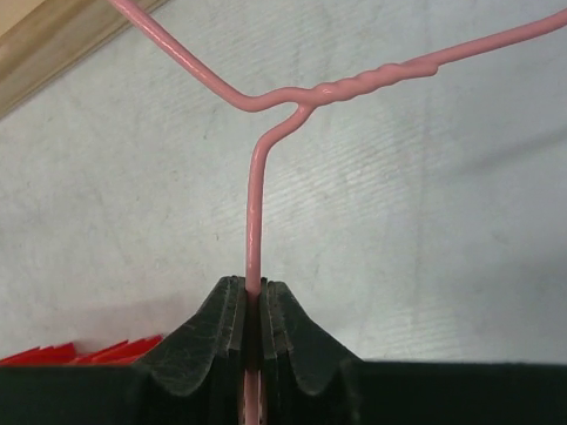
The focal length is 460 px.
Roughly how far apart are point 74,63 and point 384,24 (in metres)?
0.23

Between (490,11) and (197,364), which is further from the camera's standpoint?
(490,11)

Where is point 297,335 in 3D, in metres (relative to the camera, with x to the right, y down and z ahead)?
(0.003, 0.025, 0.093)

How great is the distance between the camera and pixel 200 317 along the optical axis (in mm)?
103

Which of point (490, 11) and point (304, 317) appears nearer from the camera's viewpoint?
point (304, 317)

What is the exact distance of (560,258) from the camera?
243 millimetres

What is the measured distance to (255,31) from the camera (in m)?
0.30

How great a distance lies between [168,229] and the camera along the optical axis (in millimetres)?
327

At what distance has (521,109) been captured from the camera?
247mm

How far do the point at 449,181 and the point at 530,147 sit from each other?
4.2 centimetres

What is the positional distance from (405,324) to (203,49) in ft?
0.72

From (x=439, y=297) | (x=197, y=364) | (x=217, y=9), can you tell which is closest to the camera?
(x=197, y=364)

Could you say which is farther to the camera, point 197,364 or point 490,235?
point 490,235

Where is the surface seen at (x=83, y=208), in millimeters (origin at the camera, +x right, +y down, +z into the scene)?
(-157, -3, 354)

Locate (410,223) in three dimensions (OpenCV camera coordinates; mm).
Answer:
(72, 7, 268)

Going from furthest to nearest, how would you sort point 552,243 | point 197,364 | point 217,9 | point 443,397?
point 217,9 > point 552,243 > point 197,364 > point 443,397

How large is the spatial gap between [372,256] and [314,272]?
38mm

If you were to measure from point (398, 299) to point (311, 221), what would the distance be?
0.07 m

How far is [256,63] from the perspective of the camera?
29.9 cm

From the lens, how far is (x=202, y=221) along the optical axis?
31.7cm

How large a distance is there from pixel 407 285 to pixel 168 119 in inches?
7.68

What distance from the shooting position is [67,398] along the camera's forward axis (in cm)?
3.1

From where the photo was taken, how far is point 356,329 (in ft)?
0.92
